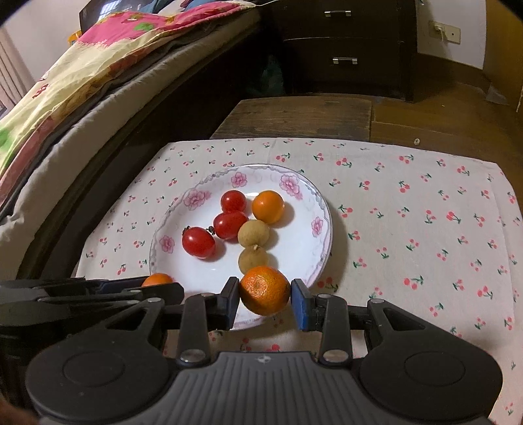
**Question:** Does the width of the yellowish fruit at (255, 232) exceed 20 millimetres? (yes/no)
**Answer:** Yes

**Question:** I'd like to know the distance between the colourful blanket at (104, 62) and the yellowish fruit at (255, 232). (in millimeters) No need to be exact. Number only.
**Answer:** 453

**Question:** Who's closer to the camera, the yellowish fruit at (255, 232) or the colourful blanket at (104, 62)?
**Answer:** yellowish fruit

